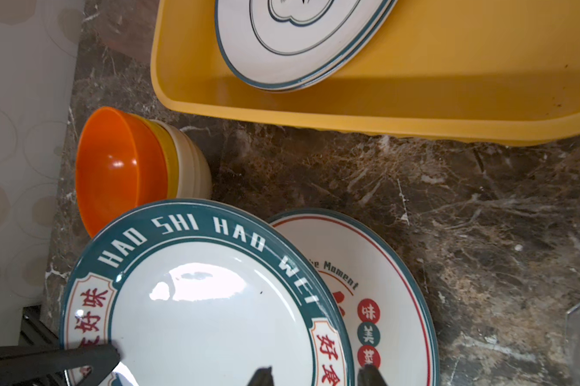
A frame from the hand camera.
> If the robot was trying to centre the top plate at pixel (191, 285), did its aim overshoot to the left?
No
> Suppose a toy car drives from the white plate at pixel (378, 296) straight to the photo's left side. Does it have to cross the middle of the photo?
Yes
